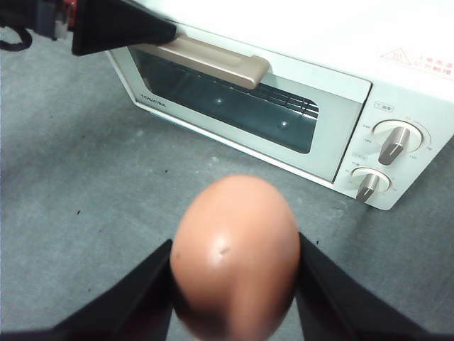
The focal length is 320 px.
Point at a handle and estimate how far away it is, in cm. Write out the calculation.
Location: (212, 60)
Endpoints: (195, 70), (205, 43)
Size in the image = √((205 − 195)² + (70 − 43)²) = 29 px
Actual size ≈ 2.4 cm
Distance = focal length × actual size ÷ size in the image = 320 × 2.4 ÷ 29 = 26.5 cm
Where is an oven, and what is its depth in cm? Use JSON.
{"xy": [298, 92], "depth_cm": 27.5}
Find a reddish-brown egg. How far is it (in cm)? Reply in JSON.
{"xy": [234, 263], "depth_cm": 8.3}
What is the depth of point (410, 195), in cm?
39.1
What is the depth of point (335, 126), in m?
0.287
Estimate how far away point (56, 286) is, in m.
0.371
